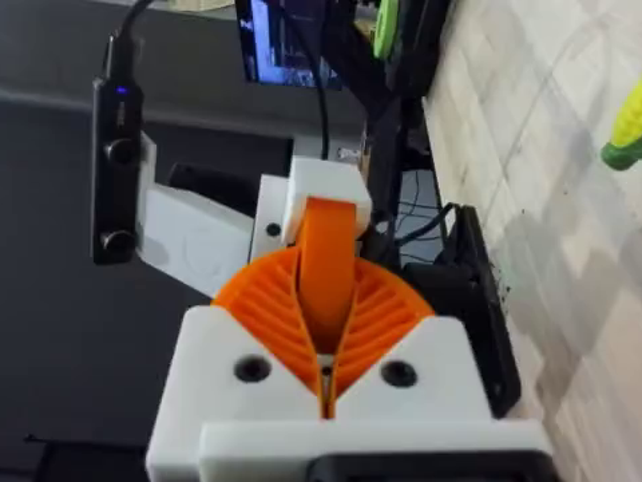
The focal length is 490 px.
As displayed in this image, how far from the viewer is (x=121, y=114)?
0.993 feet

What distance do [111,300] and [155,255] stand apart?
81.80 inches

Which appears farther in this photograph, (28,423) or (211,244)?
(28,423)

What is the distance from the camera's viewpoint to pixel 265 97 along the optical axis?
10.680 feet

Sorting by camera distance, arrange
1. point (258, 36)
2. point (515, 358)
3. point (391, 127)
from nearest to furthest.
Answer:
point (515, 358), point (391, 127), point (258, 36)

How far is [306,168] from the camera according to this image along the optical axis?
23.6 cm

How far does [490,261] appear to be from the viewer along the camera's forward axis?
43.1cm

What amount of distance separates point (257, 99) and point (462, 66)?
285.6 centimetres

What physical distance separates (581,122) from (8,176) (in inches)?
121.13

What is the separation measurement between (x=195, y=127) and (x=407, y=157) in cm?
269.7

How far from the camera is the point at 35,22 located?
9.536 feet

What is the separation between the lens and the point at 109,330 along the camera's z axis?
210.2 cm

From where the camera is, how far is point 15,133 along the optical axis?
9.712 ft

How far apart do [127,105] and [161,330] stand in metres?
1.978

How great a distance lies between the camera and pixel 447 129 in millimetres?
605

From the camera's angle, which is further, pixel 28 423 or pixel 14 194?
pixel 14 194

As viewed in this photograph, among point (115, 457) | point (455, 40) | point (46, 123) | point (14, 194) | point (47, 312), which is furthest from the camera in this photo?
point (46, 123)

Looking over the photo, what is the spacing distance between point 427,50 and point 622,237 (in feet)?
1.577

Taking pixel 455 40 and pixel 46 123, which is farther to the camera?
pixel 46 123

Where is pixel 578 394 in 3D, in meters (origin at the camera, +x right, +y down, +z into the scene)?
(0.148, 0.088, 0.285)

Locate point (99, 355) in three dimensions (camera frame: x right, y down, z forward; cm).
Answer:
(-91.5, 47.3, 201.0)

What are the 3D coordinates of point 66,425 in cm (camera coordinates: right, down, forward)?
(-94.2, 68.0, 179.8)

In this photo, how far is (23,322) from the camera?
208.5 centimetres
